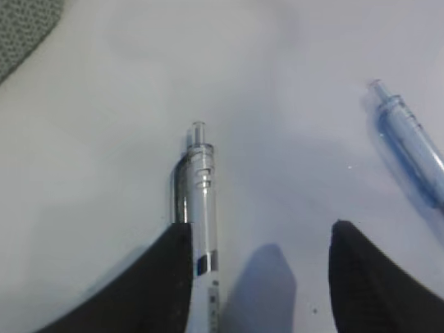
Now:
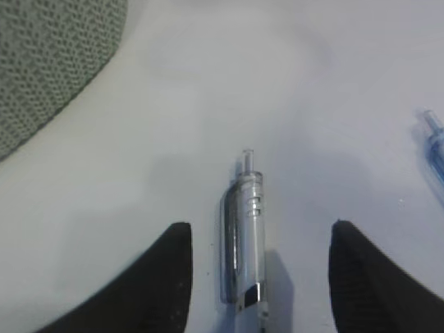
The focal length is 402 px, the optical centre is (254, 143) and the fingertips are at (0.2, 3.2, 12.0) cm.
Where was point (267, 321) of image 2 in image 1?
[217, 289]
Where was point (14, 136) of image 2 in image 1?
out of view
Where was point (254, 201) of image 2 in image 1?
[203, 172]
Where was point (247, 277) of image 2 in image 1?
[197, 248]
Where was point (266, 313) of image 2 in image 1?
[216, 282]
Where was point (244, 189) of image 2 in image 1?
[194, 161]
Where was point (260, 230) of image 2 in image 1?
[211, 202]
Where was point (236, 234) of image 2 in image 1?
[186, 206]
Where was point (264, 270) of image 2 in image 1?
[215, 240]
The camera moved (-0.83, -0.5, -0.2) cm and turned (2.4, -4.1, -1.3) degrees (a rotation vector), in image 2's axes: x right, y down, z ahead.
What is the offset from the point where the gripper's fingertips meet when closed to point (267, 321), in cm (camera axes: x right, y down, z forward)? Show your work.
In image 1: (217, 289)
Lens distortion: small
Corrected for the turn = (217, 289) rotated by (-2.4, 4.1, 1.3) degrees = (242, 307)
Disparity in x = 242 - 267 = -25 px
Pixels from centre = 242 - 254 = -12 px
Depth = (focal length × move right - pixels from centre × move ahead) / disparity = (402 × (-0.83) - (-12) × (-0.2)) / (-25) = (-333.66 - 2.4) / (-25) = -336.06 / (-25) = 13.4 cm
Right of the camera = (x - centre x) × depth / focal length = (267 - 254) × 13.4 / 402 = 0.4 cm
Down from the camera = (y - centre y) × depth / focal length = (321 - 143) × 13.4 / 402 = 5.9 cm
Offset = (right, down, depth) - fingertips = (0.4, 5.9, 13.4) - (0.2, 3.2, 12.0) = (0.2, 2.7, 1.4) cm
Is that point where the fingertips would close? no
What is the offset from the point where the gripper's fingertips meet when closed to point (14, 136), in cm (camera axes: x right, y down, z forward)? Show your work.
In image 1: out of view, so can't triangulate
Estimated depth ≈ 16.6 cm
Right of the camera = (x - centre x) × depth / focal length = (14 - 254) × 16.6 / 402 = -9.9 cm
Down from the camera = (y - centre y) × depth / focal length = (136 - 143) × 16.6 / 402 = -0.3 cm
Offset = (right, down, depth) - fingertips = (-9.9, -0.3, 16.6) - (0.2, 3.2, 12.0) = (-10.1, -3.5, 4.6) cm
Is that point where the fingertips would close? no
